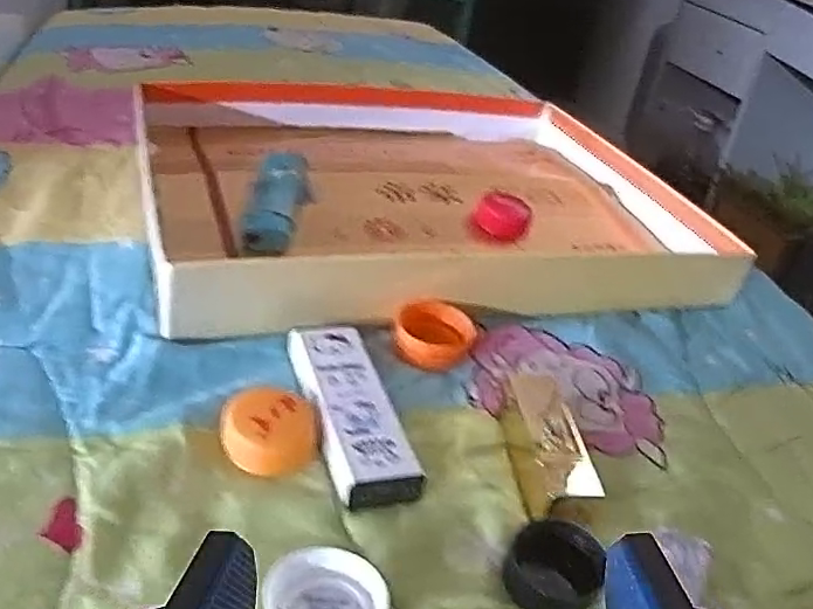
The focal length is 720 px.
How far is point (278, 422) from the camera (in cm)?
21.8
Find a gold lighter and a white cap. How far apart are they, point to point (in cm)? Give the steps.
Gold lighter: pixel (556, 477), depth ≈ 21.6 cm
White cap: pixel (329, 599), depth ≈ 18.0 cm
Difference across the image ≈ 7.0 cm
Depth difference = 21.6 - 18.0 = 3.6 cm
Straight-line distance = √(difference across the image² + depth difference²) = √(7.0² + 3.6²) = 7.9 cm
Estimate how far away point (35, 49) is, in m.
0.548
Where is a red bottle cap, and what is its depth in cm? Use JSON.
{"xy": [497, 219], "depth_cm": 36.9}
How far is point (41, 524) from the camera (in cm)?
17.6
